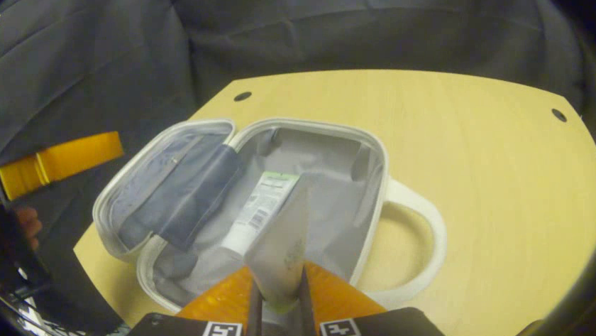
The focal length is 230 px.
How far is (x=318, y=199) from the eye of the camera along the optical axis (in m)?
0.29

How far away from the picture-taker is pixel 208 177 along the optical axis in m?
0.26

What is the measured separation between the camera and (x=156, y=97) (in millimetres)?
884

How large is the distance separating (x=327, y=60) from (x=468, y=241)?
0.73 m

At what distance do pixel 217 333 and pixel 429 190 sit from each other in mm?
286

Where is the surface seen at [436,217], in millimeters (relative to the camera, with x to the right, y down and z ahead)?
(148, 56, 213)

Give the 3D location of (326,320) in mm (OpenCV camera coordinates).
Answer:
(14, 70, 76)

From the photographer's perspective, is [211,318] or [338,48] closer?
[211,318]

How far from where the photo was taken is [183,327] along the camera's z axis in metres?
0.06

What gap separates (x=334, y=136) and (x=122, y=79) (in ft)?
3.20

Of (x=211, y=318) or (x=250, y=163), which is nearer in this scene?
(x=211, y=318)

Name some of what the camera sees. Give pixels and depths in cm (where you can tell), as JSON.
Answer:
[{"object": "packed tube", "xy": [257, 211]}, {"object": "open suitcase", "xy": [372, 148], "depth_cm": 26.7}, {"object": "held tube", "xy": [281, 247]}]

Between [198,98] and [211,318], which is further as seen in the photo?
[198,98]

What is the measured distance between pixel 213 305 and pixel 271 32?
2.829 ft

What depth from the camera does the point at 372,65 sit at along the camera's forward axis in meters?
0.69

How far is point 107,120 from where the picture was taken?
0.75 metres

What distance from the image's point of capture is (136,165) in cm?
31.5

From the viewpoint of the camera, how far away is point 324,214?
0.890 feet
